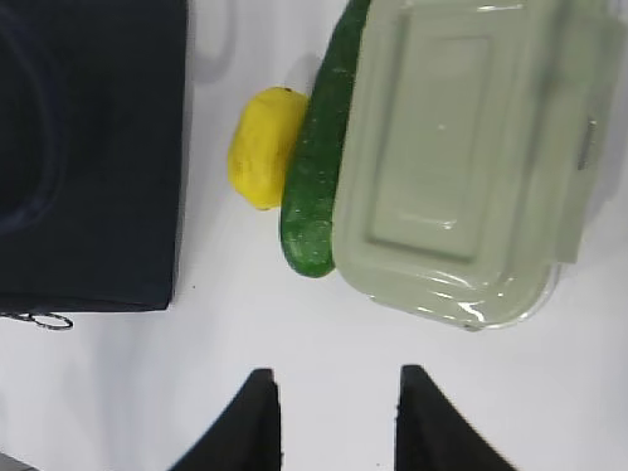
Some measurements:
How far do I need to slide sideways to line up with the lunch box at (468, 151)?
1. right 53 mm
2. left 53 mm
Answer: 1
Give the depth of the lunch box at (468, 151) relative to the camera.
1. 328 mm
2. 230 mm
Answer: 2
in my own camera frame should I move up or down so I'm pointing straight at the lunch box at (468, 151)
1. up
2. down
Answer: 1
